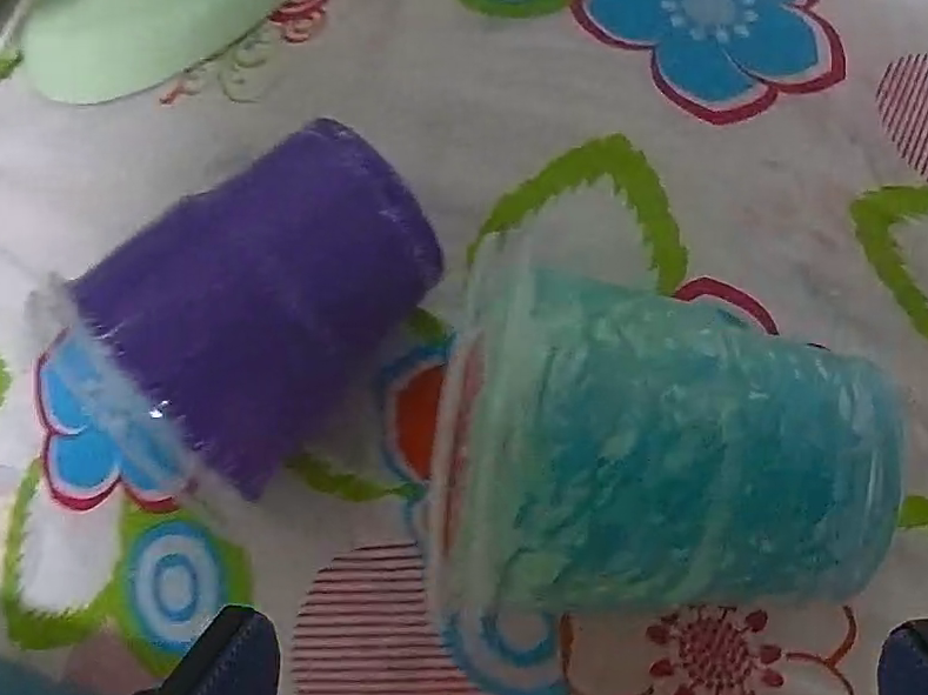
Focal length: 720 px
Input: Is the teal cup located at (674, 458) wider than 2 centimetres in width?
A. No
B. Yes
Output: B.
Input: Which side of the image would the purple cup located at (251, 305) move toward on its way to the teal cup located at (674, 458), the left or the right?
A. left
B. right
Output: B.
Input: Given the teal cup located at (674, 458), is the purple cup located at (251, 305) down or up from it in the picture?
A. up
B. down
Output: A.
